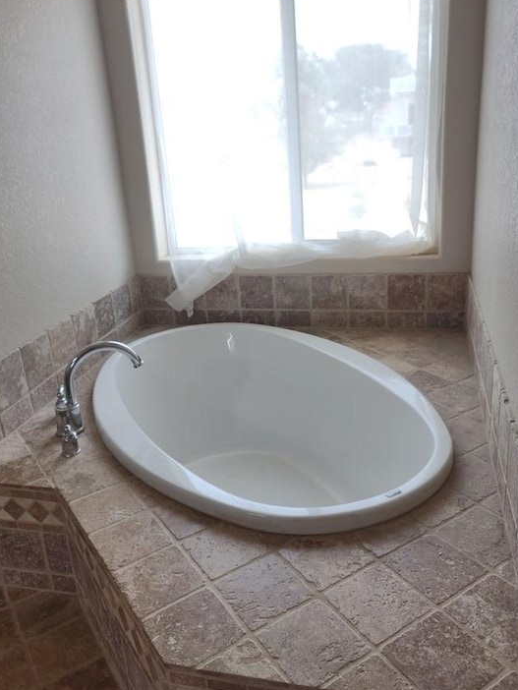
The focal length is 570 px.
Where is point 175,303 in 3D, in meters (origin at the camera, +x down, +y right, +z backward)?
(-0.19, -0.38, -2.64)

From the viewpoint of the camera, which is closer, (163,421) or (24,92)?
(24,92)

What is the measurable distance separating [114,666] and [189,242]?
171 cm

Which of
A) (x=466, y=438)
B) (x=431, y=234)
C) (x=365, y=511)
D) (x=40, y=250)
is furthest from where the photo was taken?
(x=431, y=234)

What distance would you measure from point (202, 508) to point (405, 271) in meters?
1.44

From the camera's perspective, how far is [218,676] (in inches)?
42.7

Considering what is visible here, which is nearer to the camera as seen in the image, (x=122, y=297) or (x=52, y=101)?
(x=52, y=101)

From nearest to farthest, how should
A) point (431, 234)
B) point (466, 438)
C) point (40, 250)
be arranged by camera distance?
1. point (466, 438)
2. point (40, 250)
3. point (431, 234)

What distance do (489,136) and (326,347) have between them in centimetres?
97

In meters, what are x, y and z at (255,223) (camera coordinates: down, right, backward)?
(-0.54, -0.02, -2.52)

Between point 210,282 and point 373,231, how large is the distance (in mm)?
752

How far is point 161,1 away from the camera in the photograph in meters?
2.30

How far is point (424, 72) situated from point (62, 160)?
1.42 m

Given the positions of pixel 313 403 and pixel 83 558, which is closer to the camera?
pixel 83 558

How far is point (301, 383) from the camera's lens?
2352 millimetres

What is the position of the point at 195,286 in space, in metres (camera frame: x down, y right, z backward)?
(-0.27, -0.29, -2.59)

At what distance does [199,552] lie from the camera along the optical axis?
4.50 ft

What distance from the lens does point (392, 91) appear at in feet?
7.28

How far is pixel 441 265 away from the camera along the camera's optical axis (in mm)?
2410

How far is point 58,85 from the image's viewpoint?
6.85 feet

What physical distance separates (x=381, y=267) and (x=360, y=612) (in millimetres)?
1596

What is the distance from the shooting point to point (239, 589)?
4.14ft

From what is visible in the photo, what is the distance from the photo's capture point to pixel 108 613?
59.0 inches
